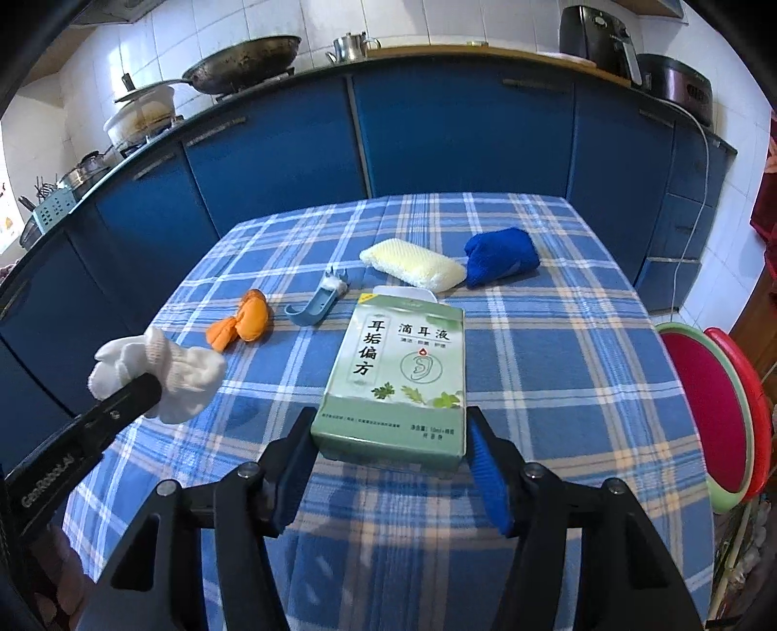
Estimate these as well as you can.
1. Looking through the back of a transparency of this image, is the pale yellow sponge on the right or left of the orange wad?
left
2. Splitting the photo down the middle, which half would be wrong to throw away if the orange wad is needed, right or left?
left
